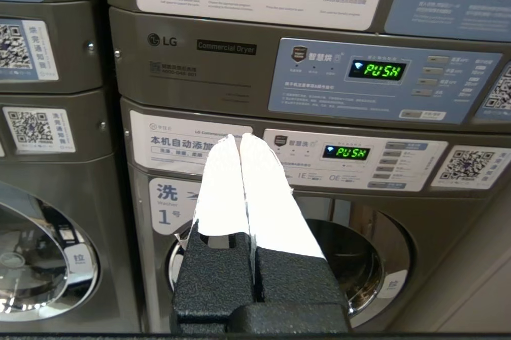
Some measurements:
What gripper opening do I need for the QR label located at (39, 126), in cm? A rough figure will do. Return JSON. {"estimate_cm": 10}
